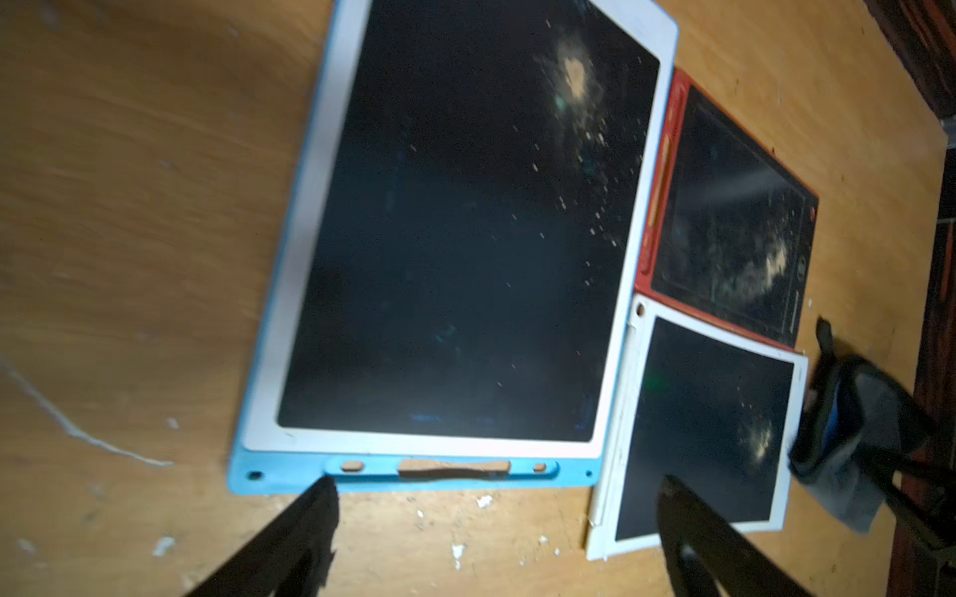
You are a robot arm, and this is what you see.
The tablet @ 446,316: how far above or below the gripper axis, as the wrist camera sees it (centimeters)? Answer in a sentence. From the hand camera's perspective, the tablet @ 446,316 is offset from the gripper centerline by 0.9cm up.
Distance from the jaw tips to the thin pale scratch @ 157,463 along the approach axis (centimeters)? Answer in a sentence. The forward distance from the fingertips along the gripper's axis to the thin pale scratch @ 157,463 is 1.9cm.
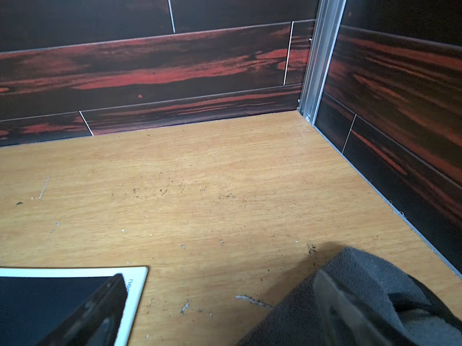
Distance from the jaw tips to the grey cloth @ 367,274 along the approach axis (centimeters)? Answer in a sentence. The forward distance from the fingertips along the gripper's axis to the grey cloth is 3.4cm.
